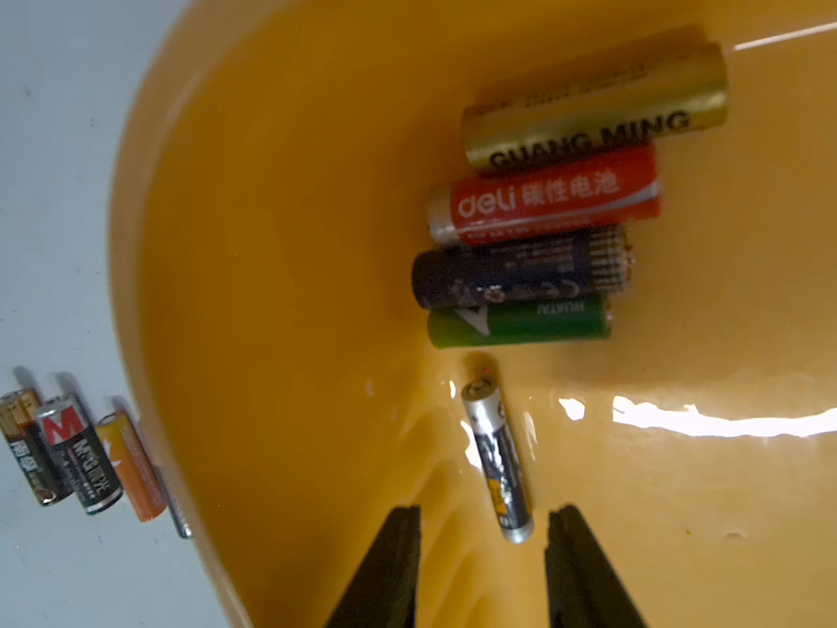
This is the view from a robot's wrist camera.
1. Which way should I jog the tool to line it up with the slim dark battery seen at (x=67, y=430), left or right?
left
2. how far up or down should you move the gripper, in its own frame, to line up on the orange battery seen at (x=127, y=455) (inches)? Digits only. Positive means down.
2.3
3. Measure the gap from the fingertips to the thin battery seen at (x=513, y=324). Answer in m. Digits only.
0.039
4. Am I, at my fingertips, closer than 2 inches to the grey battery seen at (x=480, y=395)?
yes
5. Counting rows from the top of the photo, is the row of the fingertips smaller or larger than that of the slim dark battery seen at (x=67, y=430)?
larger
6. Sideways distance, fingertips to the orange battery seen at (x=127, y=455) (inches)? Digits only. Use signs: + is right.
-5.6
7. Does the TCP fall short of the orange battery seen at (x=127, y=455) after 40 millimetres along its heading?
yes
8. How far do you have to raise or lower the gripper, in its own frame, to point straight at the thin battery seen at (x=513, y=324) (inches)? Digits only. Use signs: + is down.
-1.2
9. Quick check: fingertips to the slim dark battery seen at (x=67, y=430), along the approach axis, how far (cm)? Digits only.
7.8
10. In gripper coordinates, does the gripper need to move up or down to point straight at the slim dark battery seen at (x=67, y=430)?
down
